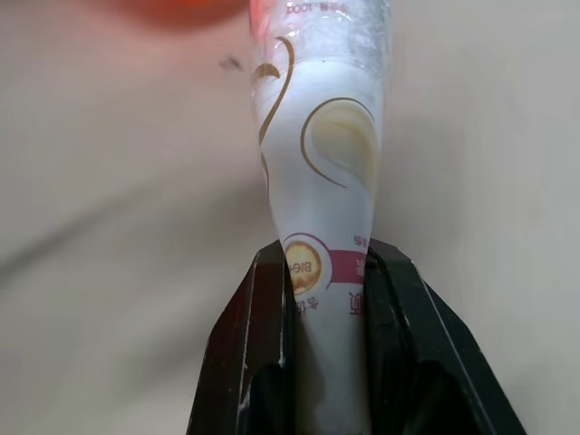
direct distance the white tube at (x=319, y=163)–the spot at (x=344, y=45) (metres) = 0.030
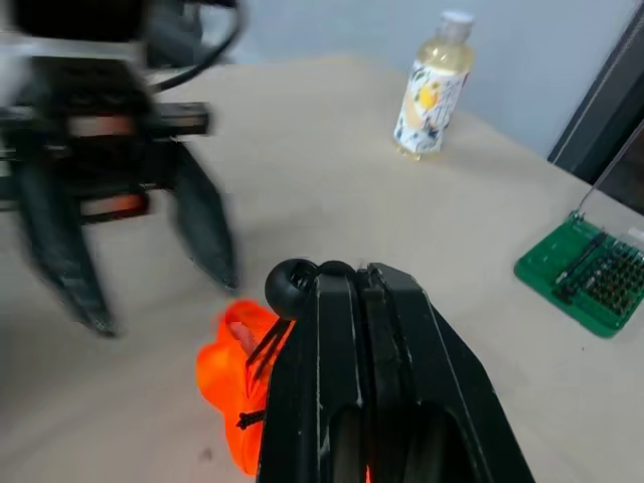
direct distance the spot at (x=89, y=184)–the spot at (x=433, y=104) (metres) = 0.421
